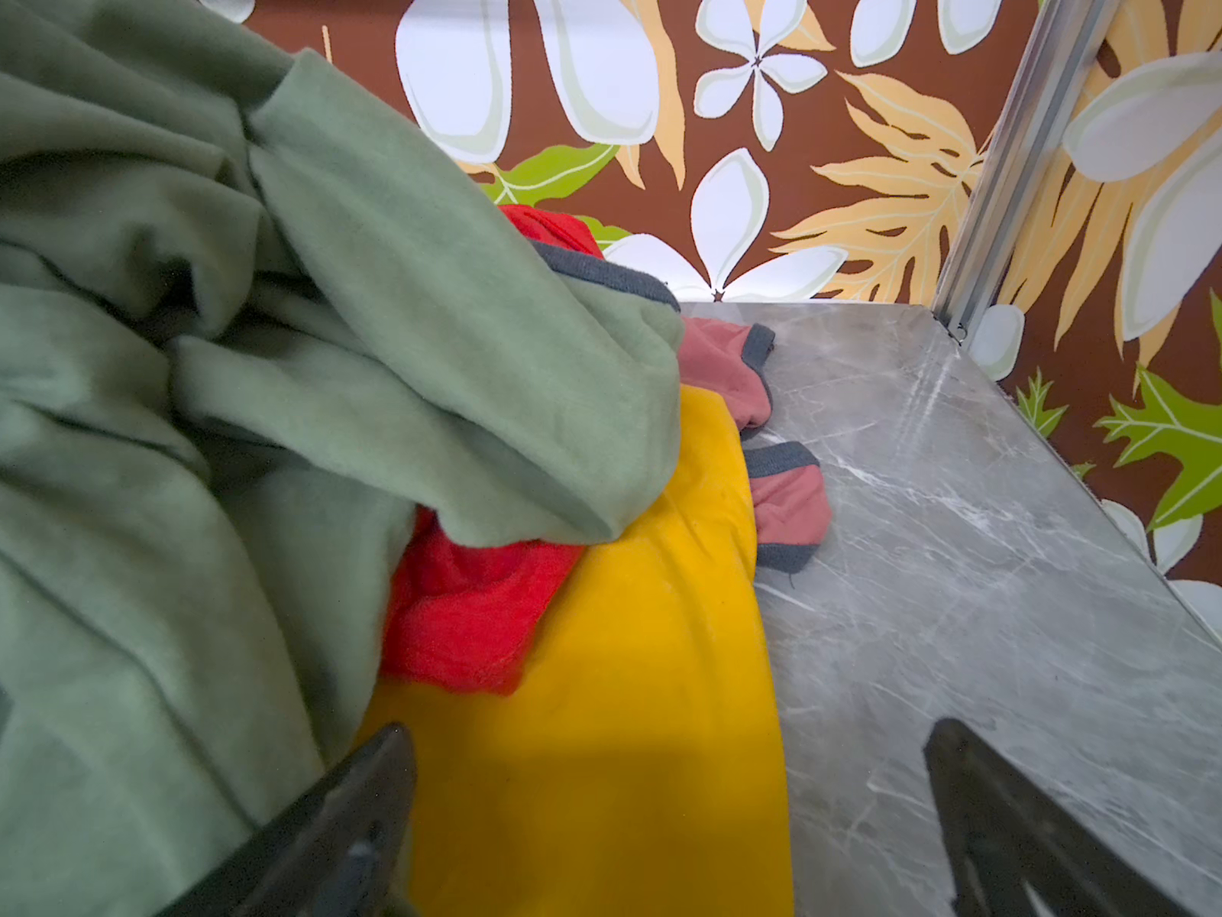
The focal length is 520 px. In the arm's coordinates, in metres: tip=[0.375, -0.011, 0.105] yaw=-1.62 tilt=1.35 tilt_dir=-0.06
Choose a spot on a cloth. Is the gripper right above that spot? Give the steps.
Cloth: pixel (599, 797)
Where the gripper would land: (654, 881)
Gap right in the image ≈ -0.017 m
Gap up in the image ≈ 0.018 m
Image right, in the arm's axes = (cos(yaw), sin(yaw)) = (cos(-1.62), sin(-1.62)) = (-0.049, -0.999)
Image up, in the arm's axes = (-sin(yaw), cos(yaw)) = (0.999, -0.049)
Move = gap right × image right + gap up × image up = -0.017 × (-0.049, -0.999) + 0.018 × (0.999, -0.049) = (0.019, 0.016) m
Target = tip + move = (0.375, -0.011) + (0.019, 0.016) = (0.394, 0.005) m
Length of the move = √(0.019² + 0.016²) = 0.025 m
Lined up (within 0.02 m)? 0.025 ≥ 0.02, so no
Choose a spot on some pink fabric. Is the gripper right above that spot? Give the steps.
Pink fabric: pixel (793, 510)
Where the gripper would land: (654, 881)
Gap right in the image ≈ 0.064 m
Gap up in the image ≈ 0.130 m
Image right, in the arm's axes = (cos(yaw), sin(yaw)) = (cos(-1.62), sin(-1.62)) = (-0.049, -0.999)
Image up, in the arm's axes = (-sin(yaw), cos(yaw)) = (0.999, -0.049)
Move = gap right × image right + gap up × image up = 0.064 × (-0.049, -0.999) + 0.130 × (0.999, -0.049) = (0.127, -0.070) m
Target = tip + move = (0.375, -0.011) + (0.127, -0.070) = (0.502, -0.081) m
Length of the move = √(0.127² + (-0.070)²) = 0.145 m
Lined up (within 0.02 m)? 0.145 ≥ 0.02, so no
